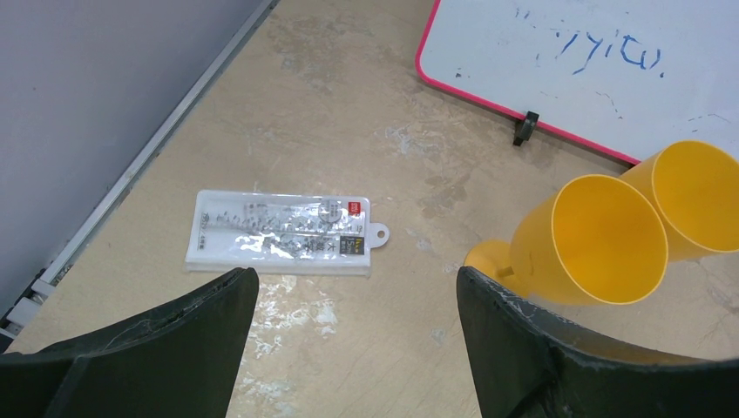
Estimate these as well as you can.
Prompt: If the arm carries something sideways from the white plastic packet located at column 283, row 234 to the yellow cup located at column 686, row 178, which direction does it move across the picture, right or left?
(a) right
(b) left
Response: (a) right

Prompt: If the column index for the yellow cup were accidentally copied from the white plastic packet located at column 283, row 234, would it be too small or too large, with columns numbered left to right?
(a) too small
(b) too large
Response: (a) too small

